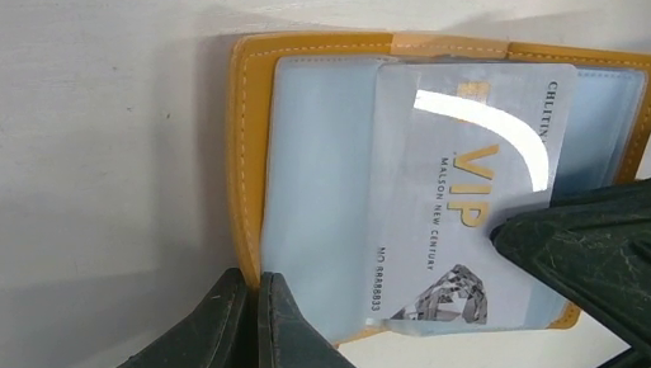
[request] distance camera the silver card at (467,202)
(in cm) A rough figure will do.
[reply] It's 17 centimeters away.
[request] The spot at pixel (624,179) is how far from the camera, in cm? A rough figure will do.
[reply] 20 centimeters from the camera.
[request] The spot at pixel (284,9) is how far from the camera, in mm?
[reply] The depth is 133 millimeters.
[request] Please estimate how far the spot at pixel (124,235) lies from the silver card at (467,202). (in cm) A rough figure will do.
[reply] ~10 centimeters
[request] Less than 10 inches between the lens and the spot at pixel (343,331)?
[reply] Yes.
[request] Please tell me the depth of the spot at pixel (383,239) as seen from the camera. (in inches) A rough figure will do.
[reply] I'd estimate 7 inches.
